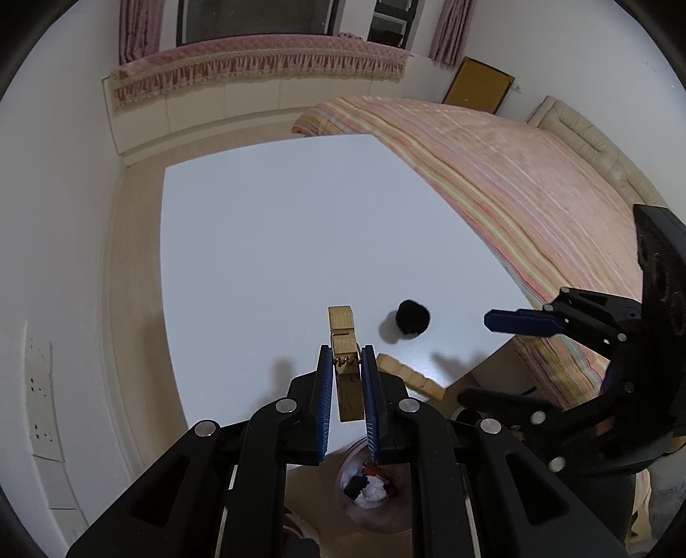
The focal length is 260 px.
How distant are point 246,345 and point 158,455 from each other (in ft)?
1.990

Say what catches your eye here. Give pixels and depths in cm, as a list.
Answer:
- wooden clothespin (344, 343): 12.4 cm

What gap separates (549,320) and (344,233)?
0.644ft

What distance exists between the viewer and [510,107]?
1.757m

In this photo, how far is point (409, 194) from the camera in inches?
12.53

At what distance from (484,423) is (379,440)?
3.2 cm

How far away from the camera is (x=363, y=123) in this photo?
0.676 m

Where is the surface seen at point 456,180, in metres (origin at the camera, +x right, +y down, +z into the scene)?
(0.260, -0.259, 0.547)

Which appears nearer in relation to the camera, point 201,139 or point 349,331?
point 349,331

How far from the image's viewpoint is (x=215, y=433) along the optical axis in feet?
0.205

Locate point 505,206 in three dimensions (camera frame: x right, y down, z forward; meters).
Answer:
(0.373, -0.196, 0.514)

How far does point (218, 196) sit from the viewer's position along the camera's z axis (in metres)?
0.261

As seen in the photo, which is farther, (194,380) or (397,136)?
(397,136)

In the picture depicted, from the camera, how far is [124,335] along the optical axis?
0.583 m

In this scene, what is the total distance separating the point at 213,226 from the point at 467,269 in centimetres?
26.6

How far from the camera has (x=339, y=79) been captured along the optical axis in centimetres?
131.8

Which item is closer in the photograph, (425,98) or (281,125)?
(281,125)

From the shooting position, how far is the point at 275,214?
0.841ft
